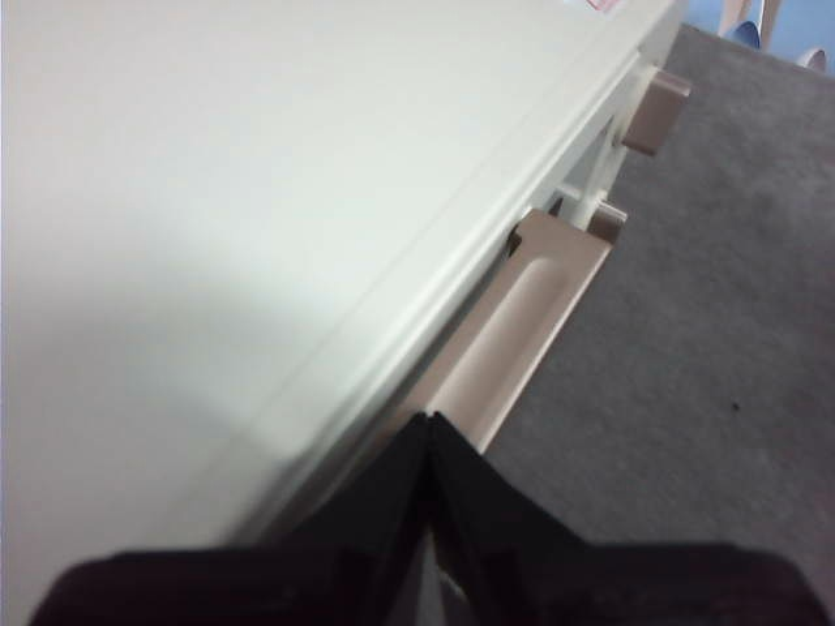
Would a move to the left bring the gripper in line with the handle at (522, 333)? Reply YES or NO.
NO.
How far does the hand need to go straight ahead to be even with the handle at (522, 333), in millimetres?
35
